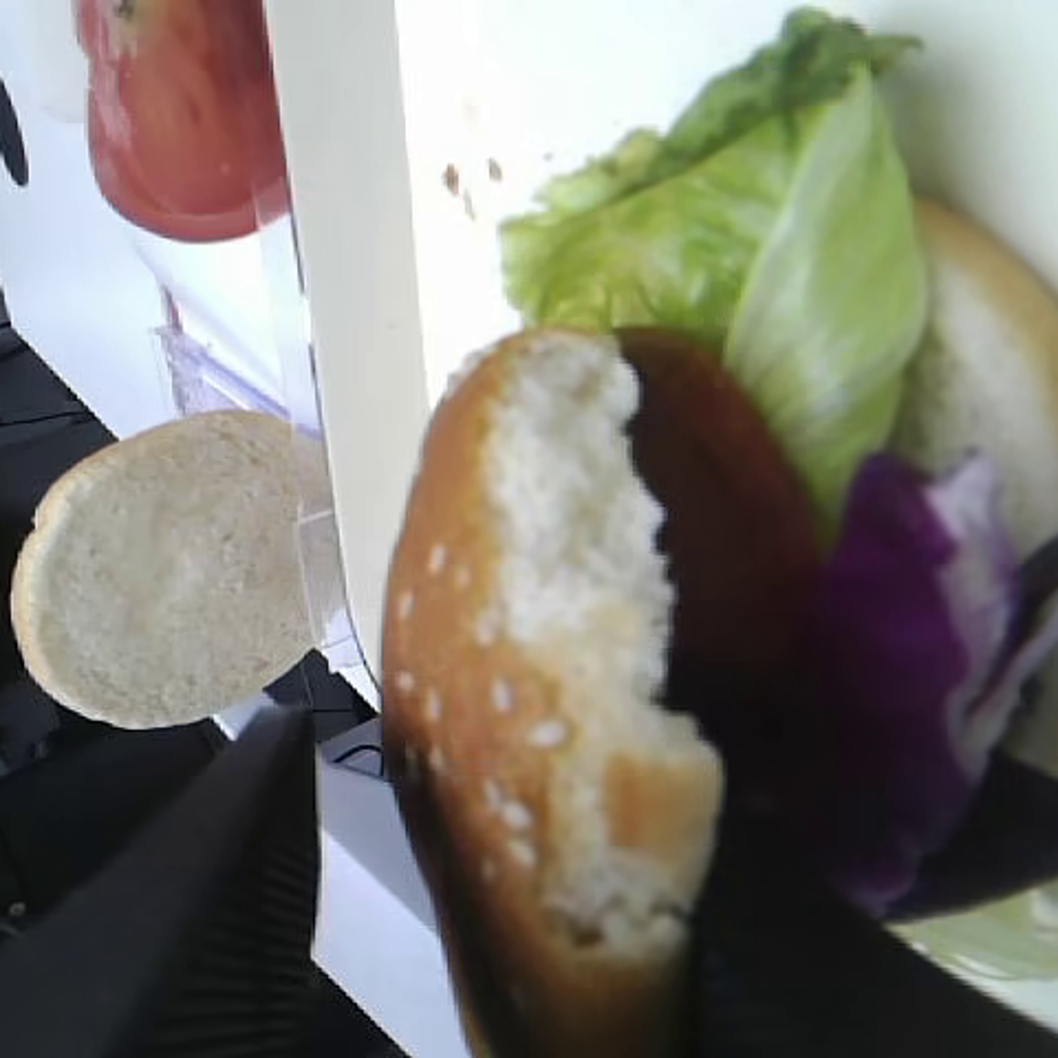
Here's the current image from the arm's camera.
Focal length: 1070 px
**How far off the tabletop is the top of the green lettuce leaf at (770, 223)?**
Roughly 3.8 cm.

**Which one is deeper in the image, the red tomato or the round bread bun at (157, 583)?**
The round bread bun.

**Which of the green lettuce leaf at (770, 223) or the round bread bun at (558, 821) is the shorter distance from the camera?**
The round bread bun.

